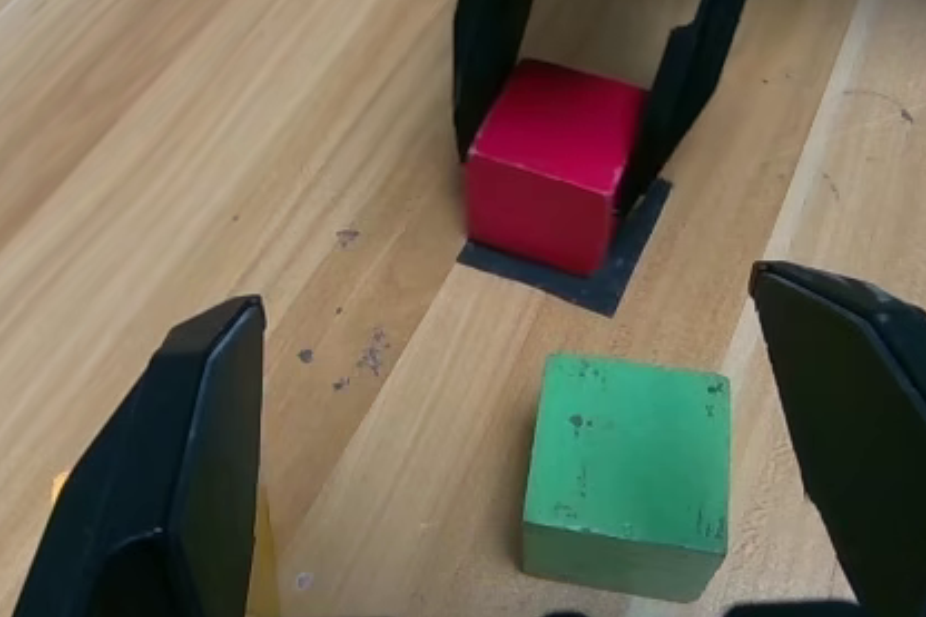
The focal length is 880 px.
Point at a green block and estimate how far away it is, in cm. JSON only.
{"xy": [631, 473], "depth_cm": 18.3}
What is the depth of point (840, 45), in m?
0.298
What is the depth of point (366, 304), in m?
0.261
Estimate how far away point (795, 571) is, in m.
0.206
